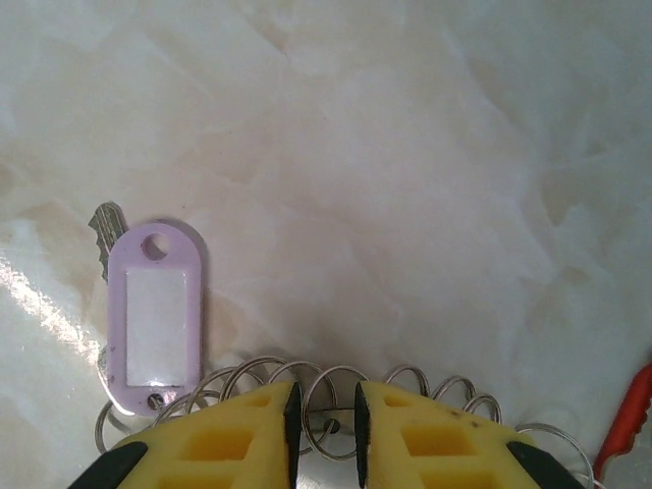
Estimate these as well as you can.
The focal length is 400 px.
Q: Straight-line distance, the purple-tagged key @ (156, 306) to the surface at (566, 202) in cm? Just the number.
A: 11.2
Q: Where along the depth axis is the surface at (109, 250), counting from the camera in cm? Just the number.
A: 10.0
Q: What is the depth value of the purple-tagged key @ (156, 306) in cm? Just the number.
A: 10.0
